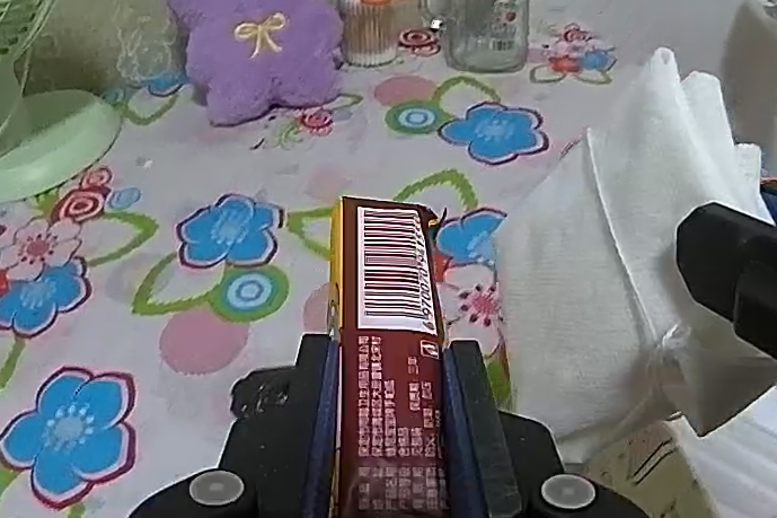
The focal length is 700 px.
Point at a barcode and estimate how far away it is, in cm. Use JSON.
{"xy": [394, 269], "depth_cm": 13.1}
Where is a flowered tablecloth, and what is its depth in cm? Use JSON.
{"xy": [60, 439], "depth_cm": 32.2}
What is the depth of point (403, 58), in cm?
67.3
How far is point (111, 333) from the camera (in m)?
0.388
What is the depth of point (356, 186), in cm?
49.4
